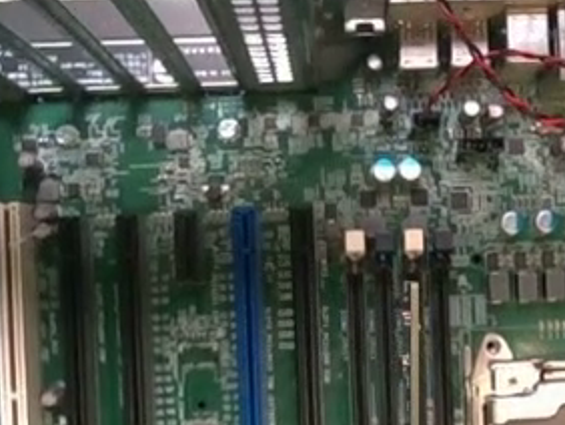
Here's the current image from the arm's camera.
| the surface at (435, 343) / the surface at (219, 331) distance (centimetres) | 7.9 |
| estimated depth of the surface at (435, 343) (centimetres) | 28.0 |
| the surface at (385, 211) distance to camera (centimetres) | 28.8 |
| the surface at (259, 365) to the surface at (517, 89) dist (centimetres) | 13.8 |
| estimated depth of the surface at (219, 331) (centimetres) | 28.8 |
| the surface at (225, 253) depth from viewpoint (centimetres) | 29.0 |
